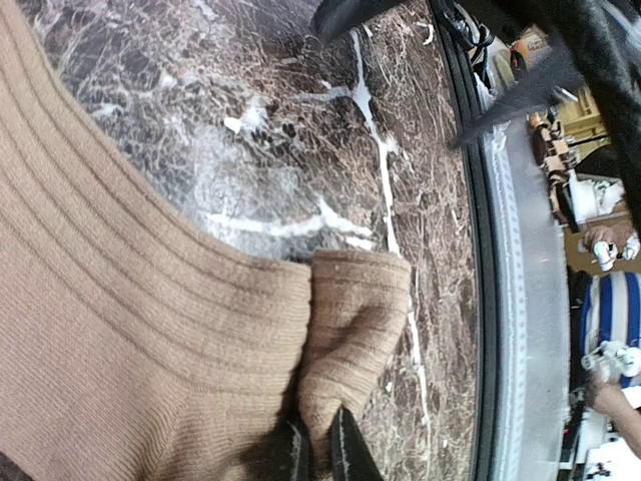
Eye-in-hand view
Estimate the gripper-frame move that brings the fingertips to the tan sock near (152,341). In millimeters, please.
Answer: 38 left / 38 up / 8 back
